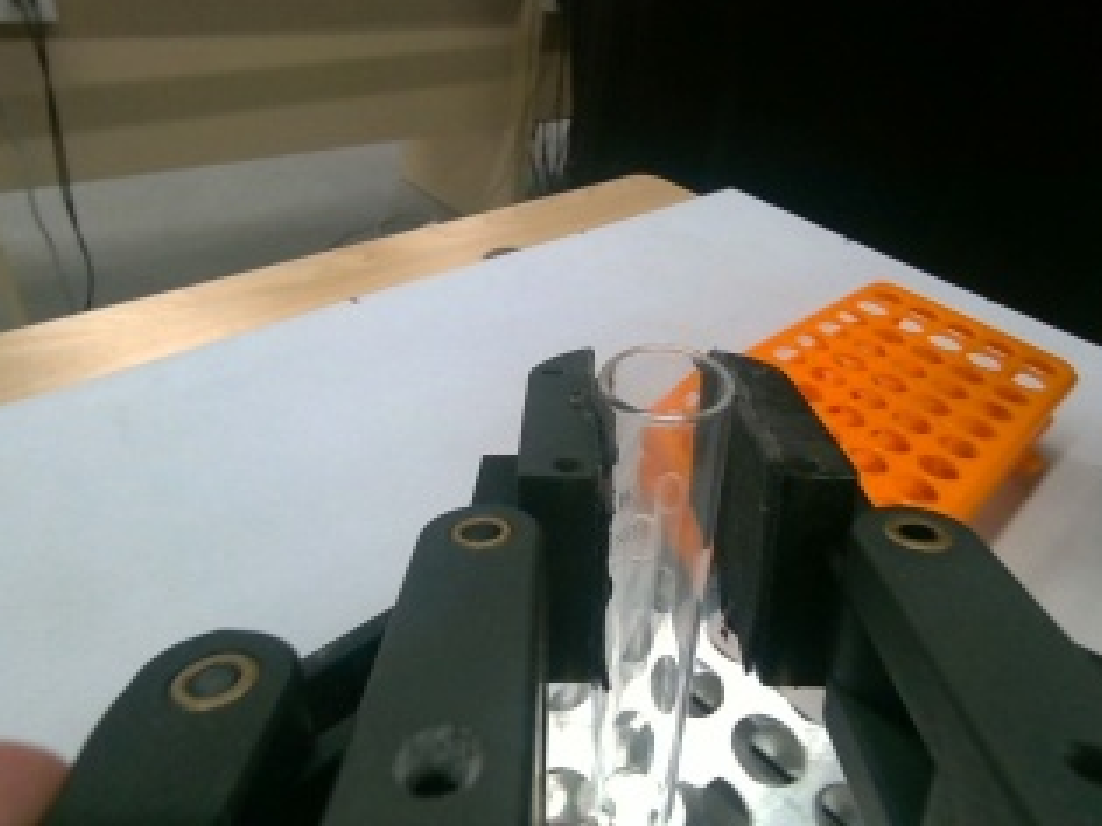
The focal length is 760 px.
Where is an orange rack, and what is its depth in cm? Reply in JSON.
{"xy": [932, 393], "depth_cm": 36.9}
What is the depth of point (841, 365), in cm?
38.6
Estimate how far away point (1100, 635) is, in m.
0.32
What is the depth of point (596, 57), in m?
1.44
